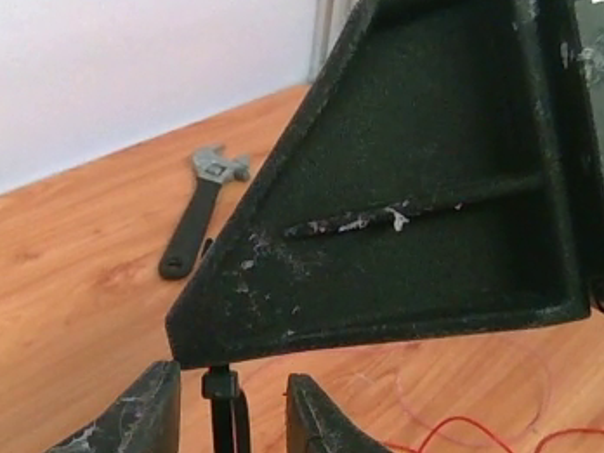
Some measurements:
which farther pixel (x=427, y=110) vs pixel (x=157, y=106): Pixel (x=157, y=106)
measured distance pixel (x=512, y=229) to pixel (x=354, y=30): 4.5 centimeters
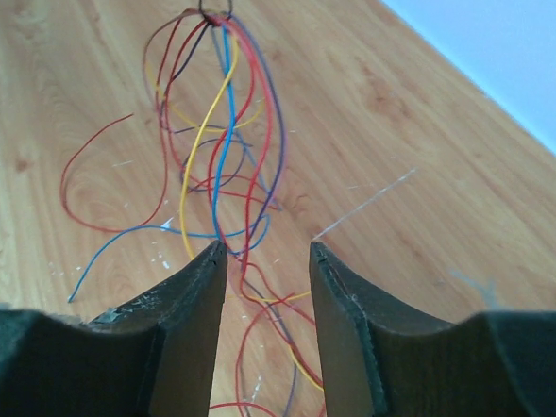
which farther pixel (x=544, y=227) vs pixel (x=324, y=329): Pixel (x=544, y=227)
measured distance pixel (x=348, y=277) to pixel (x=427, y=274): 30.0 centimeters
